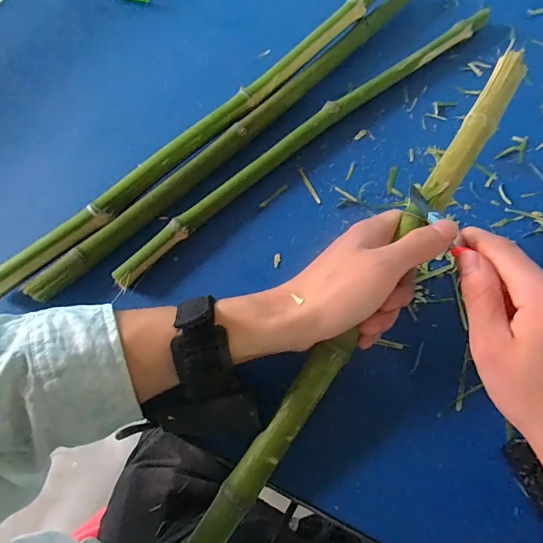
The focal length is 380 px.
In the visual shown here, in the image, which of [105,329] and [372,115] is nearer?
[105,329]

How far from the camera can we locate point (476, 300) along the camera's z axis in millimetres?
241

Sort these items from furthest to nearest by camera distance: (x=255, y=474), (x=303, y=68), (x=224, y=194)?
1. (x=303, y=68)
2. (x=224, y=194)
3. (x=255, y=474)

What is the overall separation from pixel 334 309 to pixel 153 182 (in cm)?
20.5

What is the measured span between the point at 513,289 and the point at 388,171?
0.568ft

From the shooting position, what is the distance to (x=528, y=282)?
23.0cm

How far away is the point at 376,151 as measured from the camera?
0.37 m

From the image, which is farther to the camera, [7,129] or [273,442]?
[7,129]

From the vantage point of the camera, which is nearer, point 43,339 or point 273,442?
point 43,339

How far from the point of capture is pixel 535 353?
0.699ft

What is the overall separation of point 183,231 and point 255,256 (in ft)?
0.22

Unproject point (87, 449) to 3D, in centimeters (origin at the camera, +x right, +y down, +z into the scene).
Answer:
(-51.0, 49.3, 108.7)

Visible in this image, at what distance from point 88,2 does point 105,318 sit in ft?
1.25

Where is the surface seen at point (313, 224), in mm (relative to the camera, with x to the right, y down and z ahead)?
(38, -43, 349)

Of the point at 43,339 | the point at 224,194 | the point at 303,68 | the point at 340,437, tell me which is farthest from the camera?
the point at 303,68

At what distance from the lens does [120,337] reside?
0.24 meters

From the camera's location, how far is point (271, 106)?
14.39 inches

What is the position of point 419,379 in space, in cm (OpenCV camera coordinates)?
(12.1, 8.8, 31.3)

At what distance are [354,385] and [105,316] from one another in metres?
0.20

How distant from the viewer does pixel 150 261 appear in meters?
0.32

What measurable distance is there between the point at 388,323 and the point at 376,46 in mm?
324

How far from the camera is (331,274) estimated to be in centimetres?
24.7

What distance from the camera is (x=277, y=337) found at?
9.68 inches
